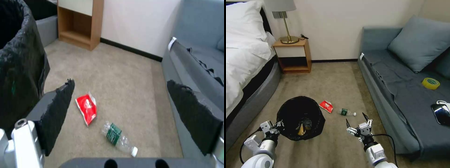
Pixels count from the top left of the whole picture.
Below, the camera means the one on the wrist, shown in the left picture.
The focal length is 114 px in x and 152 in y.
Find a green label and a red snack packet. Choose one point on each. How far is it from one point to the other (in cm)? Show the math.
Green label: pixel (118, 138), depth ≈ 52.2 cm
Red snack packet: pixel (86, 108), depth ≈ 61.9 cm
Gap in the image plane ≈ 18.7 cm
Depth gap = 61.9 - 52.2 = 9.7 cm
Distance = √(gap in the image plane² + depth gap²) = √(18.7² + 9.7²) = 21.1 cm
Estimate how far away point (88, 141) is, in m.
0.53
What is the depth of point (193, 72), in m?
0.61
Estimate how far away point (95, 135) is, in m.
0.56
